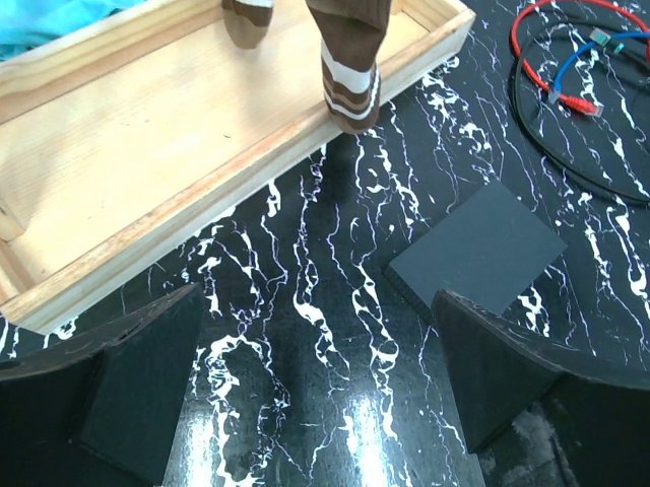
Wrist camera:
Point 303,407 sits 328 mm from the camera.
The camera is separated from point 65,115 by 410 mm.
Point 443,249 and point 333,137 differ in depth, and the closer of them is point 443,249.
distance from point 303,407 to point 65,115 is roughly 380 mm
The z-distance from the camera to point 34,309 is 288 mm.
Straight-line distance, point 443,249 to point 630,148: 314 mm.
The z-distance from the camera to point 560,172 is 457 mm.
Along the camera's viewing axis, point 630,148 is 485 mm out.
